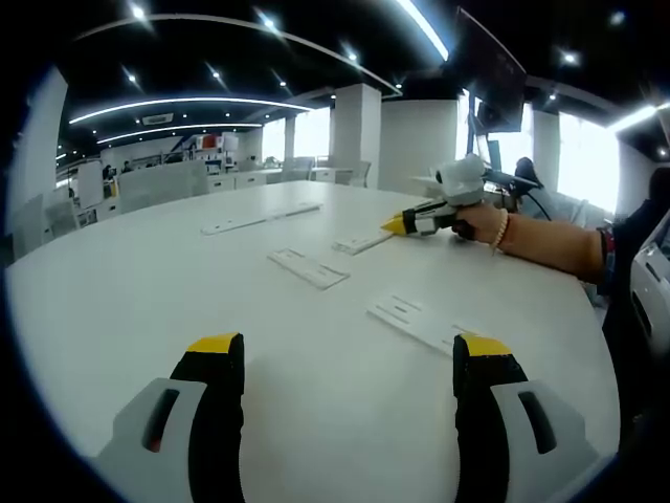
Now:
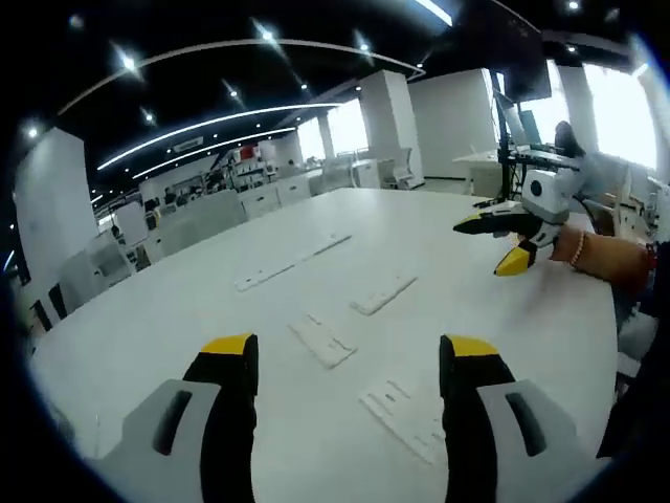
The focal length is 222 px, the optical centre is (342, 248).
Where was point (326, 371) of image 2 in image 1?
[319, 291]
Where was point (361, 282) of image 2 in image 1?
[337, 237]
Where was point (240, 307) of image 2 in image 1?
[206, 248]
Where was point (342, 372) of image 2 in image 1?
[340, 291]
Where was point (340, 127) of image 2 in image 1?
[305, 132]
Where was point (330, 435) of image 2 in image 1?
[345, 346]
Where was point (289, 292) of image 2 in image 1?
[262, 240]
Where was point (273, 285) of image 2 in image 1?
[243, 235]
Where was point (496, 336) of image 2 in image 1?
[479, 274]
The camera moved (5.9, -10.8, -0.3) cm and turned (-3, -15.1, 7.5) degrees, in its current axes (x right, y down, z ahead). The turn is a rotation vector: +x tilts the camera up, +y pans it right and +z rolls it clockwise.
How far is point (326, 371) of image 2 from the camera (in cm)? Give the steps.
Match in image 1: (319, 291)
Lens distortion: too large to triangulate
Estimated depth: about 22.1 cm
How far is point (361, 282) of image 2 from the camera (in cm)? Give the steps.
Match in image 1: (337, 237)
Lens distortion: small
With the camera's turn undone = (337, 237) rotated by (3, 15.1, -7.5) degrees = (394, 222)
Disparity in y = 222 - 282 = -60 px
Pixels from centre = 222 - 248 = -26 px
Depth = (focal length * move down - pixels from centre * move ahead) / disparity = (222 * (-10.8) - (-26) * (-0.3)) / (-60) = (-2397.6 - 7.8) / (-60) = -2405.4 / (-60) = 40.1 cm
